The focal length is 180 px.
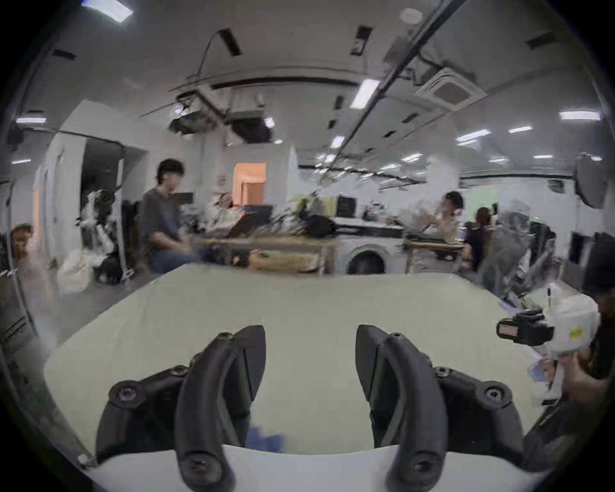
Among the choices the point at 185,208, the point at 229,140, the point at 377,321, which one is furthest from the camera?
the point at 229,140

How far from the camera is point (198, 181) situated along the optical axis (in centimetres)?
501.7

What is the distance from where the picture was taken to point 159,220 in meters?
1.078

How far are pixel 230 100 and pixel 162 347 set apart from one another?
671.1cm

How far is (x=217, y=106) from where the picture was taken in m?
3.155

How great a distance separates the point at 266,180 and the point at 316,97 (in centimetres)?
371.6

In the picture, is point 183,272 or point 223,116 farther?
point 223,116

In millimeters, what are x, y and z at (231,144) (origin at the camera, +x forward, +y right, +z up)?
(5389, -2675, 3569)

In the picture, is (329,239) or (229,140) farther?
(229,140)

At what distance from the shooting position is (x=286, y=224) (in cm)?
132.6

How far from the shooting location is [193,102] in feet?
11.094

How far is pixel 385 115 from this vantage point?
590.7 centimetres

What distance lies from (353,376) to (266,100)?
7.818 m

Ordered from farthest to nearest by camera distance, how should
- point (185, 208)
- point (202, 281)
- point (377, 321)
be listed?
1. point (185, 208)
2. point (202, 281)
3. point (377, 321)

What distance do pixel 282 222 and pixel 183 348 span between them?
106.3 cm

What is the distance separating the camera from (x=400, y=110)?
520.0cm

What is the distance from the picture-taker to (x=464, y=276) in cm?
119.2

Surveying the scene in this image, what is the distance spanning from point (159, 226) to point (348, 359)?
1.465m

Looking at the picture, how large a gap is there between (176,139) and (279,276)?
5.629 meters

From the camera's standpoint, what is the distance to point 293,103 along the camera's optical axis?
223.05 inches

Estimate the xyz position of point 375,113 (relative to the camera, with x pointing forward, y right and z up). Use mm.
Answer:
(5856, 2793, 5459)

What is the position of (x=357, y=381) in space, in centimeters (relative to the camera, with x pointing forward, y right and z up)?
(36.9, 12.6, -33.9)

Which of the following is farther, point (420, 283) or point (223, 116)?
point (223, 116)
